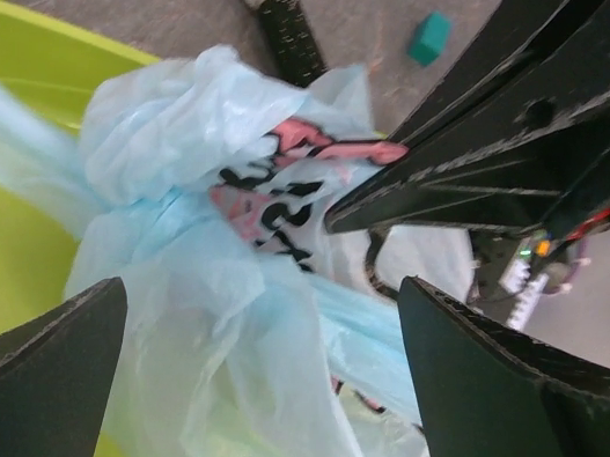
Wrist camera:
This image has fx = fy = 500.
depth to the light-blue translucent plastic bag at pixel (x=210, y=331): 7.0 inches
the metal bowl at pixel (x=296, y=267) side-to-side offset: no metal bowl in this image
